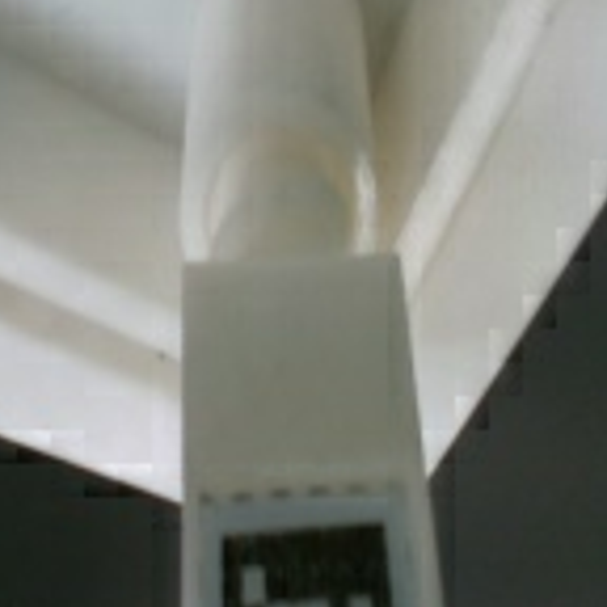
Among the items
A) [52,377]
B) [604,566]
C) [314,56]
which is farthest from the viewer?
[604,566]

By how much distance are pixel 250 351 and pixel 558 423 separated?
12.3 cm

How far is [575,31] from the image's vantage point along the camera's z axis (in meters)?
0.096

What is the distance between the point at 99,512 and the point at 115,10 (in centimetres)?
10.4

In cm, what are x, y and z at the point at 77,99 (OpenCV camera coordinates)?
(-4.4, -2.2, 12.7)

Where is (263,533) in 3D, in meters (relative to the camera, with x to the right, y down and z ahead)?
(-0.005, 0.016, 0.080)

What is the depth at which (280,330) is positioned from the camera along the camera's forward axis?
0.088 m

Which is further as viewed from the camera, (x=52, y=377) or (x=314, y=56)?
(x=52, y=377)

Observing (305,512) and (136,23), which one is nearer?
(305,512)

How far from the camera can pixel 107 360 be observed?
124 mm

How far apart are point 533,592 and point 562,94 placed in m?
0.146

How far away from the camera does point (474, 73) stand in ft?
0.326

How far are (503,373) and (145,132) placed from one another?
0.097 meters

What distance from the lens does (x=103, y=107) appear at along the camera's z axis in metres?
0.128

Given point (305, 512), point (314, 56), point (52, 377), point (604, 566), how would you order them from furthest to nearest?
point (604, 566), point (52, 377), point (314, 56), point (305, 512)

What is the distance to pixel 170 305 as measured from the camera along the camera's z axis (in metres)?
0.119

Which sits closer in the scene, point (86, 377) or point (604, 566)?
point (86, 377)

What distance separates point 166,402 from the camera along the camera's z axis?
0.129m

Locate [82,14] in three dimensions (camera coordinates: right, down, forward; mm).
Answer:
(-40, -30, 120)

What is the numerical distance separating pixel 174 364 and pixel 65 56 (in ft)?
0.127

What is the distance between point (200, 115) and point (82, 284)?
0.027m

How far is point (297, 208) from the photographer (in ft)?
0.321

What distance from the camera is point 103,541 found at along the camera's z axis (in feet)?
0.667
